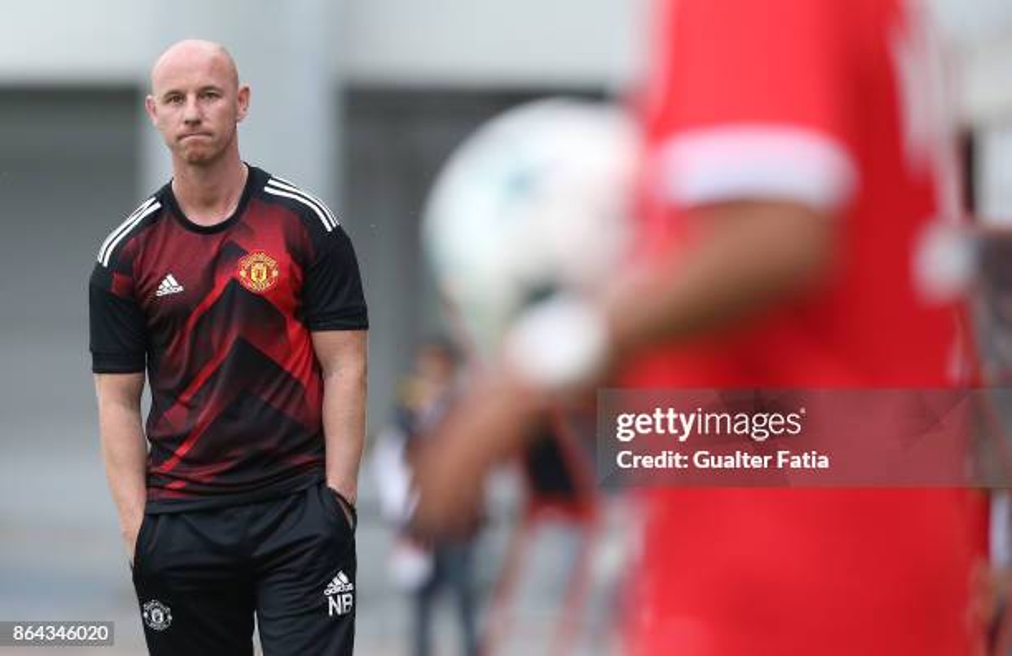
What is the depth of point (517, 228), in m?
13.626
